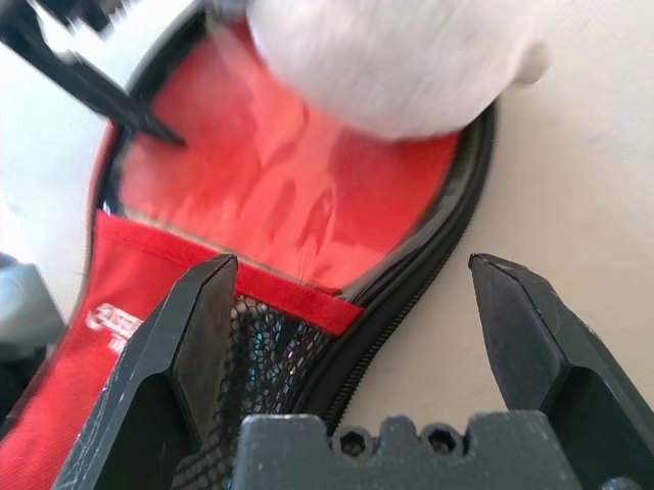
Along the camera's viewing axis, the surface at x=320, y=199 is 17 cm out.
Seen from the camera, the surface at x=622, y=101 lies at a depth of 17 cm.
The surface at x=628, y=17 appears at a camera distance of 18 cm.
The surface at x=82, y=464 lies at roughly 6 cm from the camera.
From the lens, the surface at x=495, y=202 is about 17 cm away.
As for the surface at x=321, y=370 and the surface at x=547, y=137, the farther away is the surface at x=547, y=137.
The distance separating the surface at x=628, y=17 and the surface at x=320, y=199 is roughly 17 cm.
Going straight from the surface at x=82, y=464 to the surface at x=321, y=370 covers 8 cm.
